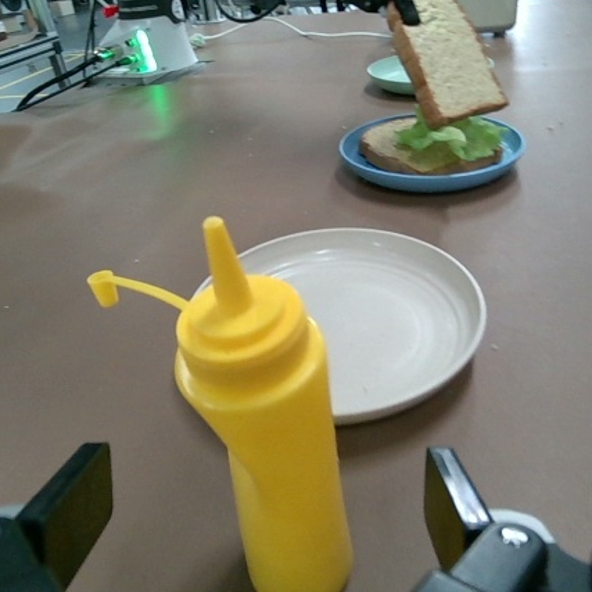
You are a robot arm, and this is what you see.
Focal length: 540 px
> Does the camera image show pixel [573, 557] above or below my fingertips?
below
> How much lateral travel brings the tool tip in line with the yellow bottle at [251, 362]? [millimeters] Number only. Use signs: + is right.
-4
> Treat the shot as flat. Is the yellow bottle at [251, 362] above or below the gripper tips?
above
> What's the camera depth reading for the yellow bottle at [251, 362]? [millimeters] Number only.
142
